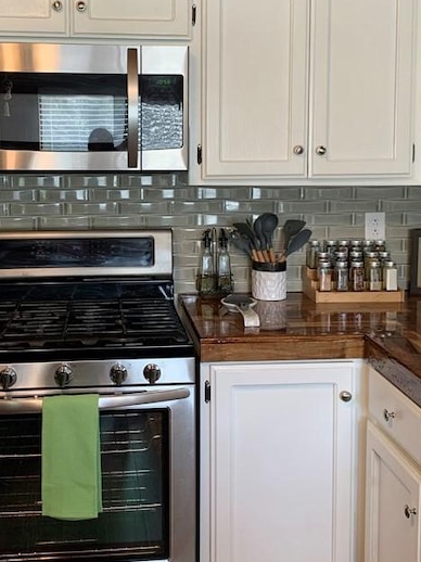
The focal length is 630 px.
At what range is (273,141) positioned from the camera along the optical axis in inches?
83.8

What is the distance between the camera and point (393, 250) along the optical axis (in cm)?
256

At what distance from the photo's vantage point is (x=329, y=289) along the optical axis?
2.35 metres

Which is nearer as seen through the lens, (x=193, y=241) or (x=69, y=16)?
(x=69, y=16)

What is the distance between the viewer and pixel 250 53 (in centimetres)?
206

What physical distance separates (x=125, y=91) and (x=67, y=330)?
77 cm

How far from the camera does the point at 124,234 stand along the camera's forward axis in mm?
2327

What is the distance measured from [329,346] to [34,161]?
1072 millimetres

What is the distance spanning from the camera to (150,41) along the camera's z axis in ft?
6.62

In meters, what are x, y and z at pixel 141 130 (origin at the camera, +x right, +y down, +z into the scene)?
(-0.22, -0.48, 1.98)

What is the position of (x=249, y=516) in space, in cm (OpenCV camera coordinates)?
(11, 70, 201)

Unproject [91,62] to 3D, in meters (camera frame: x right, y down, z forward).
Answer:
(-0.37, -0.69, 1.92)

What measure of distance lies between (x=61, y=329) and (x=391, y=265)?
1.20 metres

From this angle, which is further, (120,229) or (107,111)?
(120,229)

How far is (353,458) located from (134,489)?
2.17 ft

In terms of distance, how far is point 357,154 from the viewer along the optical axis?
2.18 meters

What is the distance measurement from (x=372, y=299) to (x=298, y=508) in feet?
2.53

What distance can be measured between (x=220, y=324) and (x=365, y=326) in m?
0.44

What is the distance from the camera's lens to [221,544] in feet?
6.61

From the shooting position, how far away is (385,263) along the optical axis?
93.8 inches
